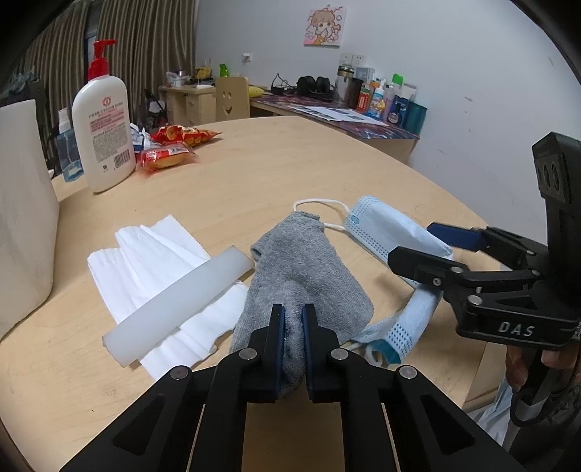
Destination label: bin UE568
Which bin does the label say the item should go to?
The item should go to bin UE568.
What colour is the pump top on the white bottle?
The pump top is red.
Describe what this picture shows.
A black gripper reaches over a light wooden table holding a grey cloth item, white tissues, a whitish bar, a face mask and a pump bottle, with more cluttered furniture against the wall behind.
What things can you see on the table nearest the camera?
There is a grey cloth item, a whitish bar, white tissues, a light-blue face mask, a white pump bottle, a clear spray bottle and some shiny snack packets.
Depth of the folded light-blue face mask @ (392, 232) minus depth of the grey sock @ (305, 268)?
1.4 inches
